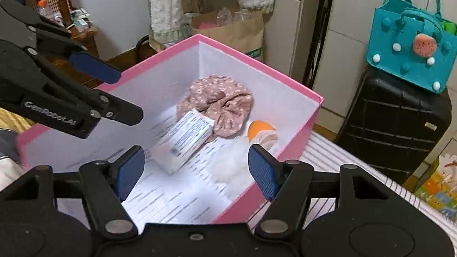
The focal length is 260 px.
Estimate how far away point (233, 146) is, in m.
0.358
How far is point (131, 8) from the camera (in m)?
1.448
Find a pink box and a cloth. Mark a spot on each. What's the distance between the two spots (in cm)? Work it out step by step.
Pink box: pixel (156, 83), depth ≈ 36.8 cm
Cloth: pixel (220, 98), depth ≈ 35.7 cm
Gap in the image plane ≈ 9.1 cm
Depth gap = 36.8 - 35.7 = 1.1 cm
Total distance = √(gap in the image plane² + depth gap²) = √(9.1² + 1.1²) = 9.2 cm
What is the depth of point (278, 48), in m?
1.275
